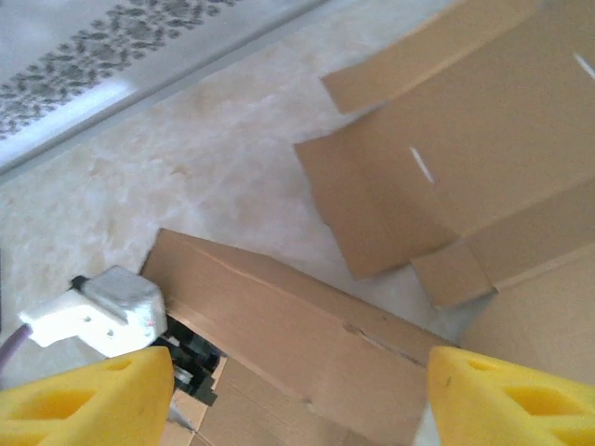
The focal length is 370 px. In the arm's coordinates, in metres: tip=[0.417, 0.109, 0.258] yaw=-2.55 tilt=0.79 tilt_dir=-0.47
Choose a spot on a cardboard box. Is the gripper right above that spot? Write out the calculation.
Cardboard box: at (350, 361)
Spot straight below the gripper: (397, 333)
Gap right in the picture ≈ -0.018 m
Gap up in the picture ≈ -0.013 m
Picture right, in the arm's axes = (cos(yaw), sin(yaw)) = (cos(-2.55), sin(-2.55)) = (-0.830, -0.558)
Picture up, in the arm's axes = (-sin(yaw), cos(yaw)) = (0.558, -0.830)
Move = gap right * picture right + gap up * picture up = -0.018 * (-0.830, -0.558) + (-0.013) * (0.558, -0.830) = (0.008, 0.021) m
New position = tip + move = (0.417, 0.109) + (0.008, 0.021) = (0.425, 0.130) m
Distance to move = sqrt(0.008^2 + 0.021^2) = 0.022 m
Lined up (within 0.02 m)? 0.022 >= 0.02, so no
